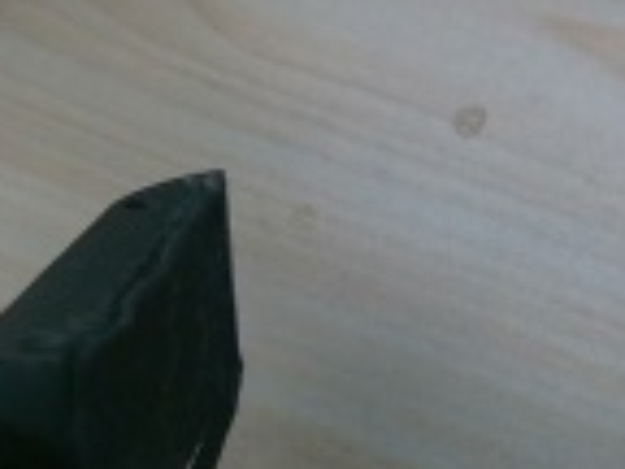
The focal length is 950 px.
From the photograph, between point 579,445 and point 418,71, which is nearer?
point 579,445

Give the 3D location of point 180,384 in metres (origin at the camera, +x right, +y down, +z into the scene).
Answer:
(-0.010, 0.012, 0.082)

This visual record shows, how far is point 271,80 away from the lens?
14.4cm

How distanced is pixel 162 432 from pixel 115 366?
11mm

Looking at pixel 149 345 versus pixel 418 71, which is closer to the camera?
pixel 149 345

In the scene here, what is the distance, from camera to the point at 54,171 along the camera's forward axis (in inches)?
5.63

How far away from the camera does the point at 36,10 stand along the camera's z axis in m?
0.157

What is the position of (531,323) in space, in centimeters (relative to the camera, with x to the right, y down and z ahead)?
(2.9, 1.2, 12.1)

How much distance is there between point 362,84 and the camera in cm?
14.1

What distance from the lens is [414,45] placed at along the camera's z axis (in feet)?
0.468

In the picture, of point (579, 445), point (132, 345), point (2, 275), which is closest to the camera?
point (132, 345)

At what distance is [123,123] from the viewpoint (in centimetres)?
14.5

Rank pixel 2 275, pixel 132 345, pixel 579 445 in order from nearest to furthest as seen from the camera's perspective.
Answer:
pixel 132 345
pixel 579 445
pixel 2 275

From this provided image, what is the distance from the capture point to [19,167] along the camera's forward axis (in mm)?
145

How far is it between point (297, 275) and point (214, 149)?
24mm

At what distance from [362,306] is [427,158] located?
0.024 metres

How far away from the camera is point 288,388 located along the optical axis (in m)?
0.123

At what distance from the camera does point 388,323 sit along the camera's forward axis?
12.5 cm

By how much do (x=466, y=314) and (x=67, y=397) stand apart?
68 mm

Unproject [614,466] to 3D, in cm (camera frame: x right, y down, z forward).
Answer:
(3.7, 2.8, 11.2)

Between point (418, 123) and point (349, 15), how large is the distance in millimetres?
23
